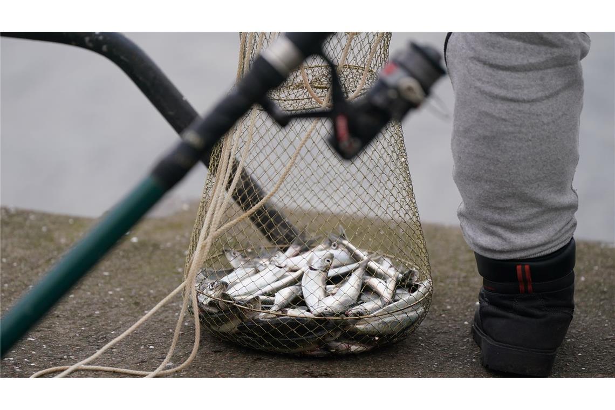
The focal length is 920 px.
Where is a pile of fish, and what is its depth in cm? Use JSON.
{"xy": [311, 298], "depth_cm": 118.8}
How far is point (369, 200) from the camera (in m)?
1.212
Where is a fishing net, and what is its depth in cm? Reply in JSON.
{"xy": [311, 221], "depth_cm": 121.1}
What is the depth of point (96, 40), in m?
1.205
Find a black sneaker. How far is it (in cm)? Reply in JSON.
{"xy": [524, 310], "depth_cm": 110.8}
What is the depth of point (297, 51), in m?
0.863
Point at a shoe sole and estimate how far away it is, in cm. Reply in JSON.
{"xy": [512, 356], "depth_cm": 111.4}
